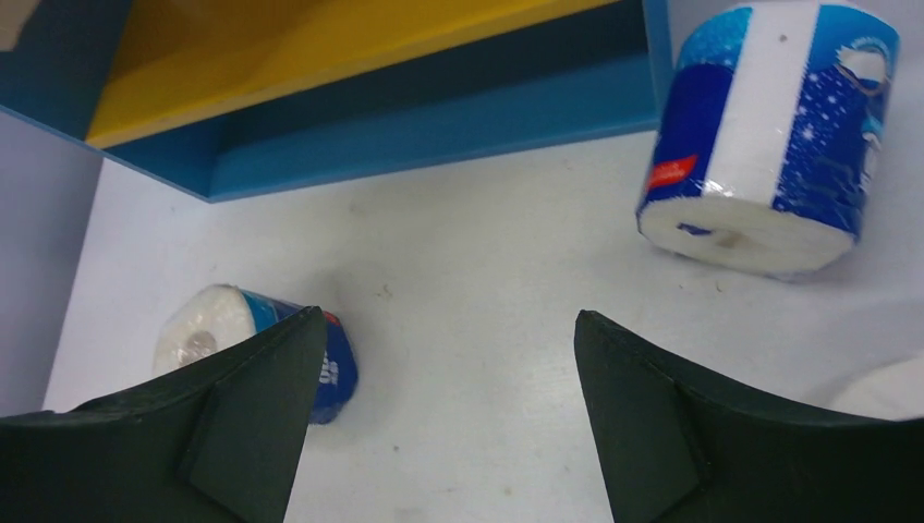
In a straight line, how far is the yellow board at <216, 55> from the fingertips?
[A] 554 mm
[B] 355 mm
B
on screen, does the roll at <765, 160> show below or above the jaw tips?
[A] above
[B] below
A
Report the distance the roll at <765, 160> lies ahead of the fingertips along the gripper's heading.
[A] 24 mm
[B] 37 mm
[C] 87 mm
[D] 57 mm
C
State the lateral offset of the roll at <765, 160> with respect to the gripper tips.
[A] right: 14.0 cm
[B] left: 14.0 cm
A
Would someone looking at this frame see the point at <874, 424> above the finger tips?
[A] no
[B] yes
A
